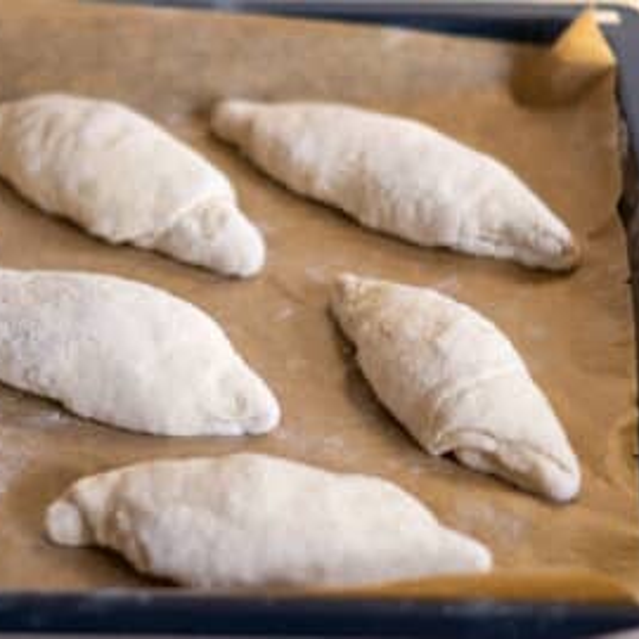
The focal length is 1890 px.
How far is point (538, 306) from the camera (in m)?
0.73
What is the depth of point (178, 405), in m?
0.68
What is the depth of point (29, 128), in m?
0.79
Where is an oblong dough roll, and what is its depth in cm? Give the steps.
Position in the image: (259, 526)
Endpoints: (50, 507), (486, 550)
Size in the image = √((486 - 50)² + (550 - 507)²) = 438 px
Physical size ≈ 14.5 cm
Distance = focal length × physical size / size in the image = 1890 × 14.5 / 438 = 62.6 cm
